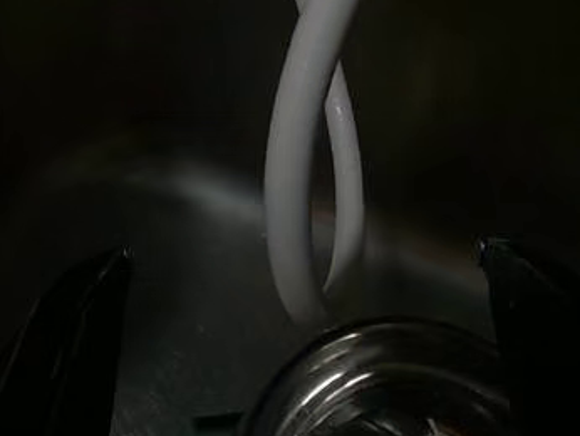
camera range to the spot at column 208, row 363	321 mm
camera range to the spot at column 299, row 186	132 mm
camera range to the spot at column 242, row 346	323 mm
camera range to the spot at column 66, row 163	314 mm
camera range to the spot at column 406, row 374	310 mm
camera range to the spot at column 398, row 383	311 mm
